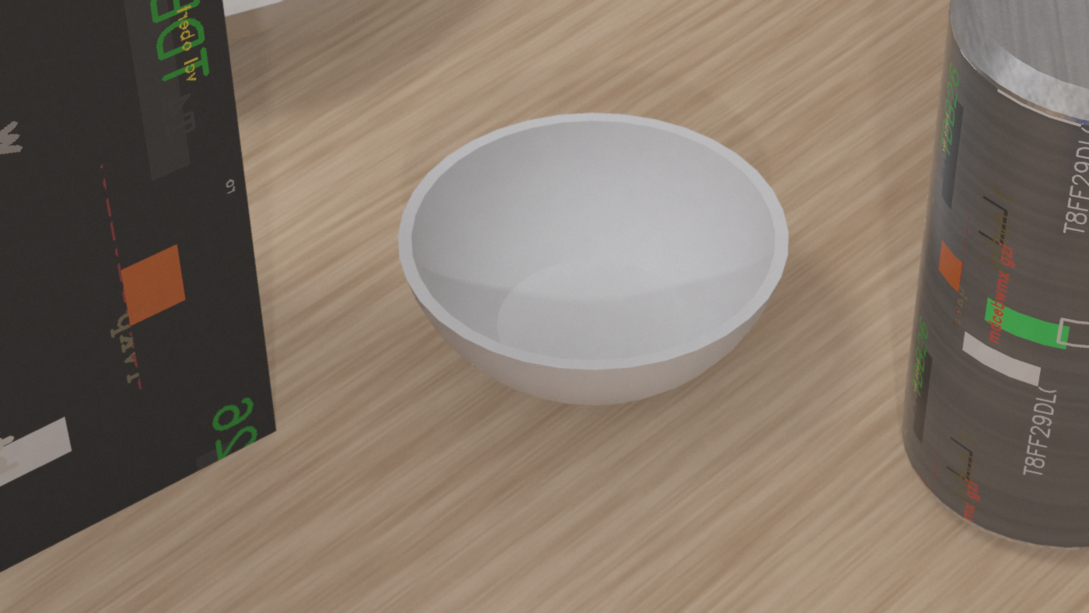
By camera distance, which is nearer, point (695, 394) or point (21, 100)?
point (21, 100)

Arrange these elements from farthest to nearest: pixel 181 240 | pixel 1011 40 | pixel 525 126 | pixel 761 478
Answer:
pixel 525 126 > pixel 761 478 > pixel 181 240 > pixel 1011 40

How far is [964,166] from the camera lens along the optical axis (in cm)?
48.2

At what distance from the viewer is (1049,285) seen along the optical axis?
48.2cm

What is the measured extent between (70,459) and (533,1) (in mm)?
217

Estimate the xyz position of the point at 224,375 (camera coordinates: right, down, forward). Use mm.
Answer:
(-69, 15, 543)

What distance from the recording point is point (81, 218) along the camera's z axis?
1.615 feet

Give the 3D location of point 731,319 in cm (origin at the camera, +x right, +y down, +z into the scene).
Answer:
(4.1, 0.3, 54.3)

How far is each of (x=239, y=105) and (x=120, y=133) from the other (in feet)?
0.550

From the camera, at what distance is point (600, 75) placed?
66.0 cm

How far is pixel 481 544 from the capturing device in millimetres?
539

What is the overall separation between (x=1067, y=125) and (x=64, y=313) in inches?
7.89

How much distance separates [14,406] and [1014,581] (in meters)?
0.211

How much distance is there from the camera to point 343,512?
546 mm

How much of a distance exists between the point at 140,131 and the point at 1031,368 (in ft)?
0.597

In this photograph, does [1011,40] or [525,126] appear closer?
[1011,40]

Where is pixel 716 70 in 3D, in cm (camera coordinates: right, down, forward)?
(4.5, -6.2, 66.1)

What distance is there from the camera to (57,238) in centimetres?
49.1

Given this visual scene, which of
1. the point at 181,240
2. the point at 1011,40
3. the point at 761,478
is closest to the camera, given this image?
the point at 1011,40

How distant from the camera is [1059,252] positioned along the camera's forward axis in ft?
1.562

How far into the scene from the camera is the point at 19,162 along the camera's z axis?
475mm

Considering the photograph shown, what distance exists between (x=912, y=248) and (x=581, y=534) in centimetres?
12.3

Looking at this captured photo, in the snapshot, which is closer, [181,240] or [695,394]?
[181,240]
